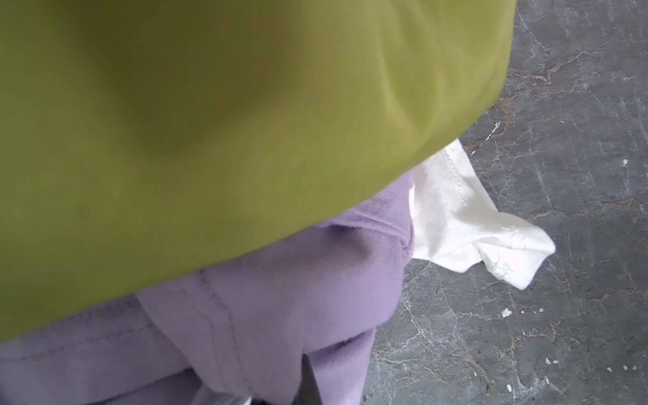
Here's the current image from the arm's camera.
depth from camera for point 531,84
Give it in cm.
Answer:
About 23.1 centimeters.
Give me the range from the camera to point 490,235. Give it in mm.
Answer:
About 149 millimeters.
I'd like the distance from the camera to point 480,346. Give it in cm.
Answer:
About 18.0 centimeters.
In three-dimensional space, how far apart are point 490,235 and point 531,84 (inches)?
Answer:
About 5.5 inches.
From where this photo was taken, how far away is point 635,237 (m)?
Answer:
About 0.237 meters.
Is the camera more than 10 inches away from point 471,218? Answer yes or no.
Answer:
No.
